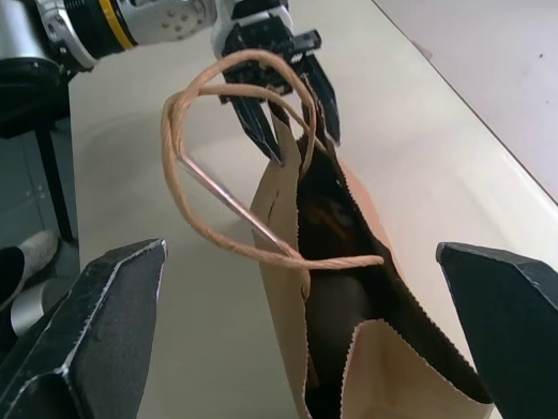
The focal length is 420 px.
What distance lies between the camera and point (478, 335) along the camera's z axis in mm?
88

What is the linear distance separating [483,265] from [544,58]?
0.440 m

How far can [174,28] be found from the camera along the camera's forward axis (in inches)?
12.77

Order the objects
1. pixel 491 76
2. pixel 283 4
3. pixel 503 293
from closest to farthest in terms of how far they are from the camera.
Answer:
pixel 503 293
pixel 283 4
pixel 491 76

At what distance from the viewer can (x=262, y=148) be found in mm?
270

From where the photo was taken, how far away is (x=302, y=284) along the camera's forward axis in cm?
18.9

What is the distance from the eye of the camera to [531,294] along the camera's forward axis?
72 mm

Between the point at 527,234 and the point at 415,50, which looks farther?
the point at 415,50

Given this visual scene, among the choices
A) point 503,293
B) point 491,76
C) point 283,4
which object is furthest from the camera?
point 491,76

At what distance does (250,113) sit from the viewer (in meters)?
0.268

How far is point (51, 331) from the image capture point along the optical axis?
0.205 feet

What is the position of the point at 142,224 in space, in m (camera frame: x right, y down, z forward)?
(-0.118, 0.013, 0.365)

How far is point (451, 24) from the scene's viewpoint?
1.545 ft

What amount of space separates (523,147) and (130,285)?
379 millimetres

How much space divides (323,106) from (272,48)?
5.2 centimetres

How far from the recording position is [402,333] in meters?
0.181

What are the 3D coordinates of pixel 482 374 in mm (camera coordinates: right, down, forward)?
(41, 33, 86)

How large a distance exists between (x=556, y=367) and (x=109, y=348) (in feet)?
0.234

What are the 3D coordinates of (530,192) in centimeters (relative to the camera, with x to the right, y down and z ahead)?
(20.4, -1.4, 34.3)

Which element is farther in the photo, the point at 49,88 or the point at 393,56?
the point at 393,56

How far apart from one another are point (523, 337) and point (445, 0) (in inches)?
20.57

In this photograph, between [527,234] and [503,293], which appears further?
[527,234]

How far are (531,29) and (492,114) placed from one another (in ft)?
0.472
